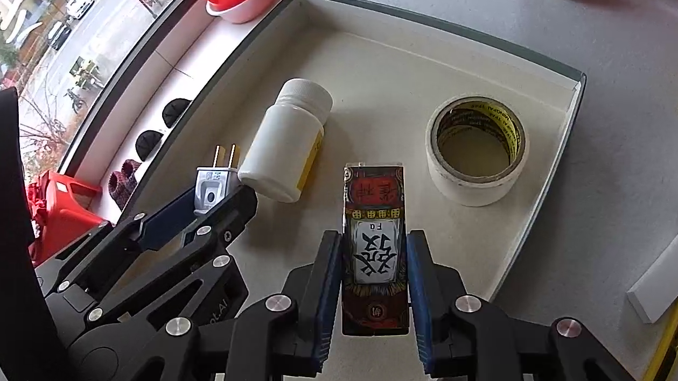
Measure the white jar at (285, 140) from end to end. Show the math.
Actual size: about 6.7 cm
Edge pixels: (264, 195), (310, 80)
Apparent size = sqrt((310 - 264)^2 + (195 - 80)^2) = 124 px
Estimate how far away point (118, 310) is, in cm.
8.3
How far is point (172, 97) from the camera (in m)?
1.130
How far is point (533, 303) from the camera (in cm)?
13.7
